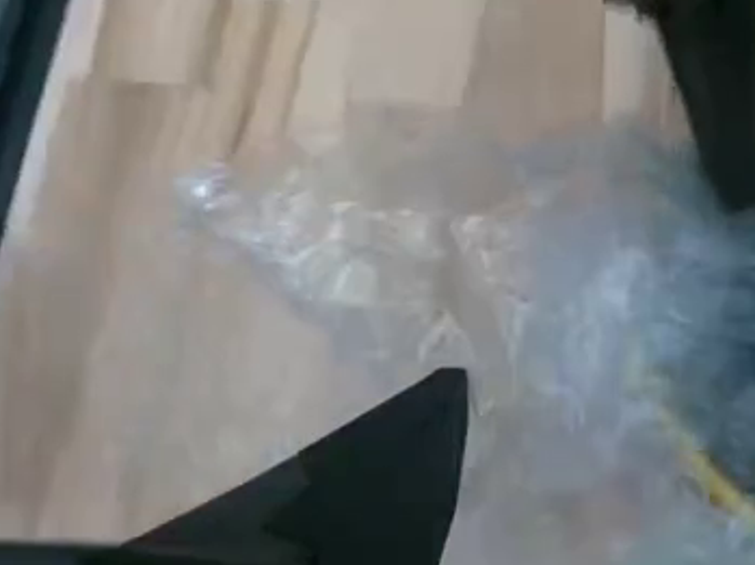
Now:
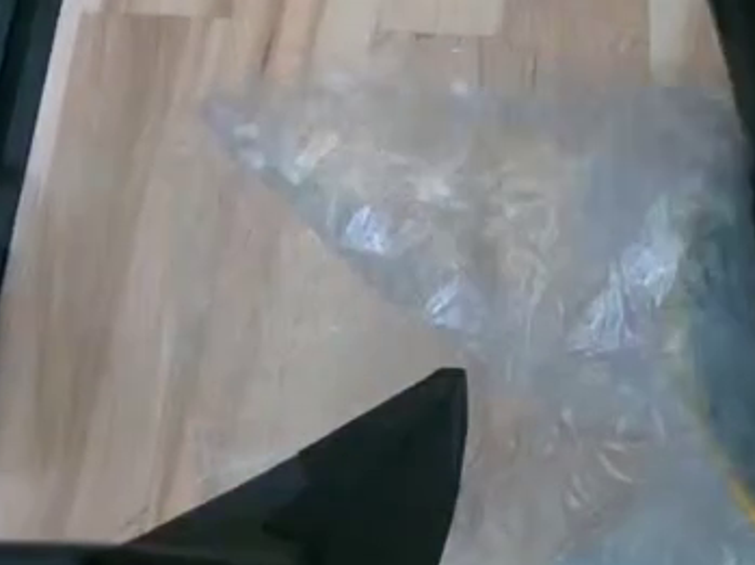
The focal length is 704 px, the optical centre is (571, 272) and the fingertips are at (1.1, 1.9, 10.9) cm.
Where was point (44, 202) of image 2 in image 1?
[20, 259]
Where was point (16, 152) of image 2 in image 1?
out of view
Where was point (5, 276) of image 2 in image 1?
out of view
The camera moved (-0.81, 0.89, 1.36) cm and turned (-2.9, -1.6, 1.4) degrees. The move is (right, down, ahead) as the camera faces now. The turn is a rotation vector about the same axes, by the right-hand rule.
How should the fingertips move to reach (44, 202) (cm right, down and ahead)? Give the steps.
In image 1: (20, 259)
Lens distortion: small
With the camera's turn undone = (20, 259) rotated by (2.9, 1.6, -1.4) degrees = (50, 237)
Parallax in y = 237 − 202 = 35 px
Pixels from centre = 237 − 272 = -35 px
Depth = (focal length × move down − pixels from centre × move ahead) / parallax = (704 × 0.89 − (-35) × 1.36) / 35 = (626.56 − (-47.6)) / 35 = 674.16 / 35 = 19.3 cm
Right of the camera ≈ -14.7 cm
Down from the camera ≈ -1.9 cm
Offset = (right, down, depth) − fingertips = (-14.7, -1.9, 19.3) − (1.1, 1.9, 10.9) = (-15.8, -3.8, 8.4) cm
Between the fingers? no
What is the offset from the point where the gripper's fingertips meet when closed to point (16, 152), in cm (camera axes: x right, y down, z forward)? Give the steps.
In image 1: out of view, so can't triangulate
Depth by eye ≈ 19.8 cm
Right of the camera ≈ -15.8 cm
Down from the camera ≈ -3.4 cm
Offset = (right, down, depth) − fingertips = (-15.8, -3.4, 19.8) − (1.1, 1.9, 10.9) = (-16.9, -5.3, 8.9) cm
Between the fingers? no
